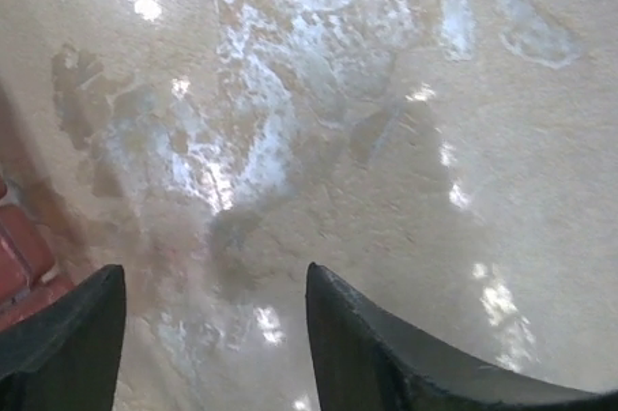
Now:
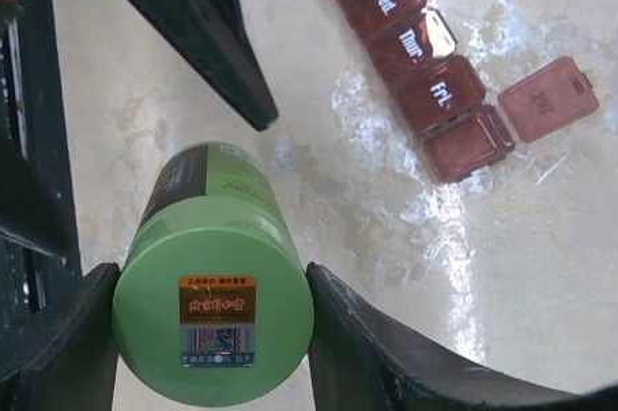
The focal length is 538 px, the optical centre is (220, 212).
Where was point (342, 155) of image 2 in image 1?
[91, 185]
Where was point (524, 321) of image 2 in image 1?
hidden
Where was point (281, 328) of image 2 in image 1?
moved
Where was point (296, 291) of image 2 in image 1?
moved
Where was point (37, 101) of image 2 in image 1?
out of view
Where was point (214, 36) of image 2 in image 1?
moved
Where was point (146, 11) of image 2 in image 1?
moved
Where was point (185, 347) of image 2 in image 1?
out of view
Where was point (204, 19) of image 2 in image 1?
moved
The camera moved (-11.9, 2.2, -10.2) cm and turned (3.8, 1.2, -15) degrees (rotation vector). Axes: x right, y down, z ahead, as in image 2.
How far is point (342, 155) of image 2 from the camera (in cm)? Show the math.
Match in image 1: (91, 185)
Lens distortion: small
With the camera's turn undone = (91, 185) rotated by (-3.8, -1.2, 15) degrees = (86, 186)
Parallax in x = 86 − 342 = -256 px
Pixels from centre = 86 − 220 = -134 px
Depth = (focal length × move right − pixels from centre × move ahead) / parallax = (538 × (-11.9) − (-134) × (-10.2)) / (-256) = (-6402.2 − 1366.8) / (-256) = -7769 / (-256) = 30.3 cm
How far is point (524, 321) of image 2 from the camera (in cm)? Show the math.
Match in image 1: hidden, so can't triangulate
Estimated depth ≈ 27.7 cm
